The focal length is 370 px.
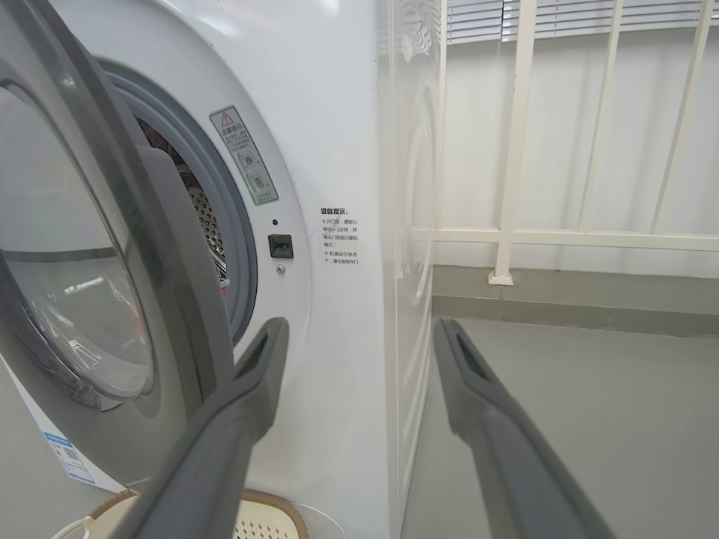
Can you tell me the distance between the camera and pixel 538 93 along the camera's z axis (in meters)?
1.127

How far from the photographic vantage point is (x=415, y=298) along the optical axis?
0.493 meters

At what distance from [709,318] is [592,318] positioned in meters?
0.294

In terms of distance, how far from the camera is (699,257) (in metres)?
1.187

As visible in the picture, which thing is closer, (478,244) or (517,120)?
(517,120)

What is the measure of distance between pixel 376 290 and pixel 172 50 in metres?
0.262

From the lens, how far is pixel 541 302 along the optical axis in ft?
3.664

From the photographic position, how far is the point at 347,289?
0.324 metres

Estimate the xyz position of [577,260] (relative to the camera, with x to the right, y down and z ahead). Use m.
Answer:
(0.751, -0.032, 1.294)

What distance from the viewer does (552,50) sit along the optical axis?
1083mm

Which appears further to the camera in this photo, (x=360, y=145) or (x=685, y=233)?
(x=685, y=233)

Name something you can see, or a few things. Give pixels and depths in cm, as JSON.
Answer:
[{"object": "washing machine", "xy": [335, 150], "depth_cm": 28.6}, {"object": "white wall", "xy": [584, 135], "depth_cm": 112.8}, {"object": "cream railing", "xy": [619, 241], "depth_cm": 112.6}]

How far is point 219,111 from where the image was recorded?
320 mm

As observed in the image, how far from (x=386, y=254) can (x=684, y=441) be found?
2.607 ft

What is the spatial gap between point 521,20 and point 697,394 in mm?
1021

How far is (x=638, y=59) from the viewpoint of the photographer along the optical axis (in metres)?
1.040

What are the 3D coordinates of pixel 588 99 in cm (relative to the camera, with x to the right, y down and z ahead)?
(65.7, -48.8, 109.8)
